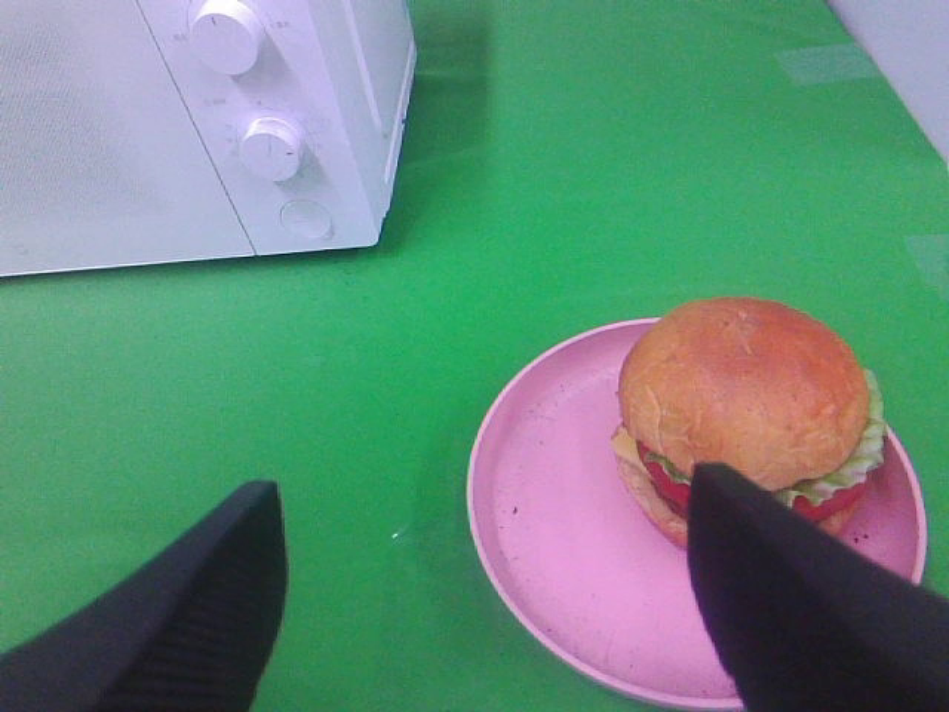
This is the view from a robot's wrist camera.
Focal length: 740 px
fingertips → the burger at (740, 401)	208 mm.
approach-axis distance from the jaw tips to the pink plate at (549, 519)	221 mm.
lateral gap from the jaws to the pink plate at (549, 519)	43 mm right.
